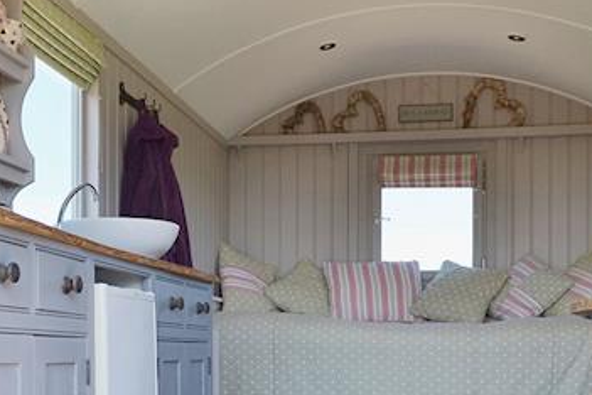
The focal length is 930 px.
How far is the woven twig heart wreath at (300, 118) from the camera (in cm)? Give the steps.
Edge pixels: (280, 126), (327, 126)
True span: about 32.0 cm
Span in pixels = 327 - 280 = 47 px
Distance = focal length * true span / span in pixels = 930 * 32.0 / 47 = 633.2 cm
